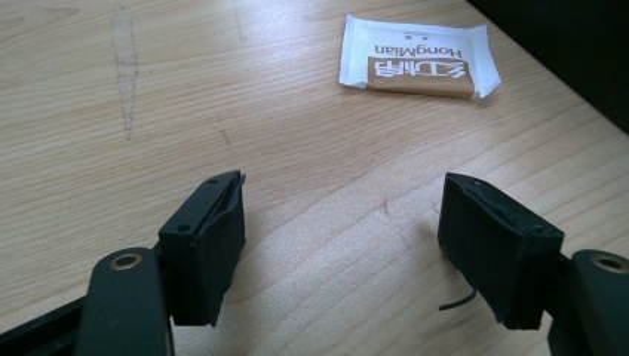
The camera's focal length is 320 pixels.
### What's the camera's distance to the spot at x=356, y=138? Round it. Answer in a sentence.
It's roughly 5in from the lens.

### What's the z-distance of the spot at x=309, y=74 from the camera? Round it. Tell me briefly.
Approximately 6in.

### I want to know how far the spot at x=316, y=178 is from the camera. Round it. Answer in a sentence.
It's 5in away.

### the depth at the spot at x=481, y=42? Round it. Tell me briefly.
Roughly 6in.

